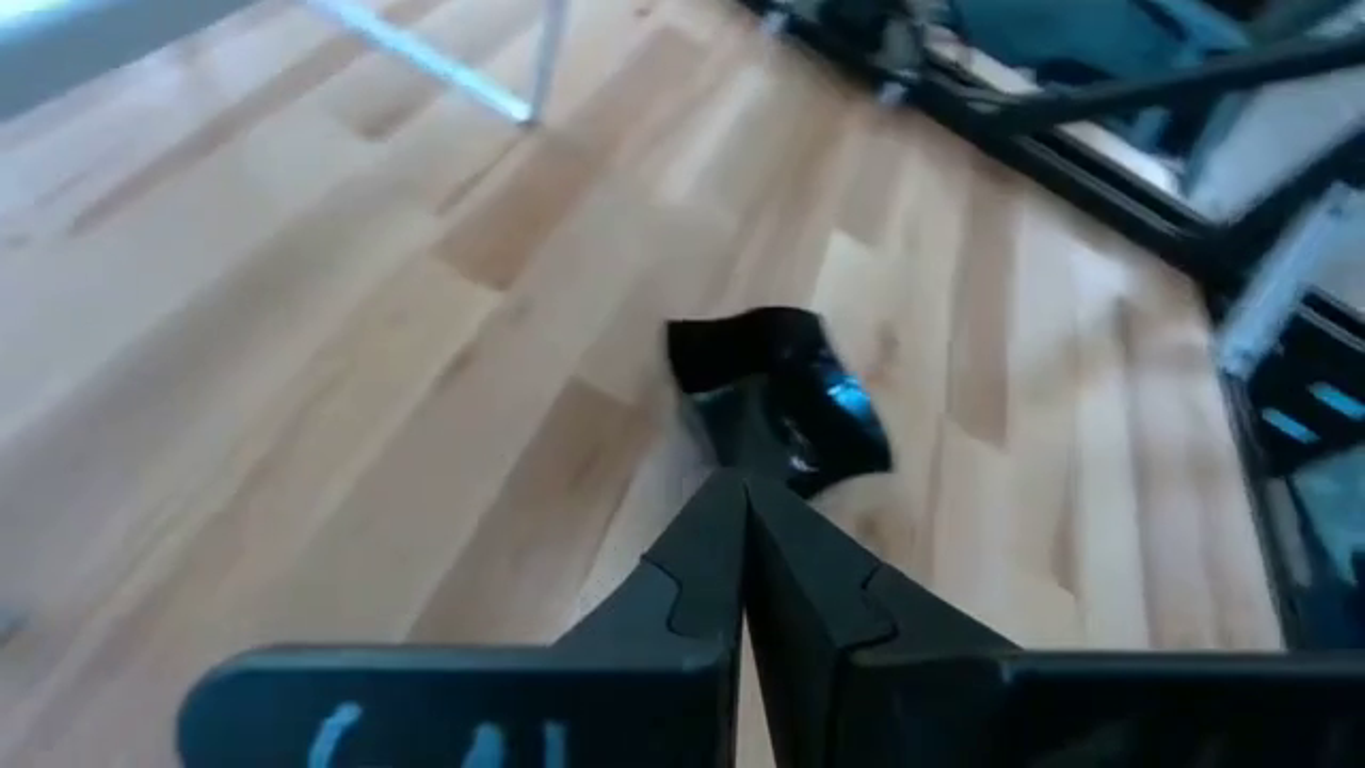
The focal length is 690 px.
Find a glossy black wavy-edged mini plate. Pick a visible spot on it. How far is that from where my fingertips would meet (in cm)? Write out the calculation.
Where the fingertips would meet: pixel (751, 511), depth: about 11.0 cm
Glossy black wavy-edged mini plate: pixel (783, 419), depth: about 29.5 cm
Forward = object depth - fingertip depth = 29.5 - 11.0 = 18.5 cm
Right of the fingertips: about 3.1 cm
Down from the fingertips: about -0.7 cm
Total distance = sqrt(forward^2 + right^2 + down^2) = sqrt(18.5^2 + 3.1^2 + (-0.7)^2) = 18.8 cm
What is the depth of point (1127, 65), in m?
1.584
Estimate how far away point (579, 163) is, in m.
0.373
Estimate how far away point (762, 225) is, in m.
0.404
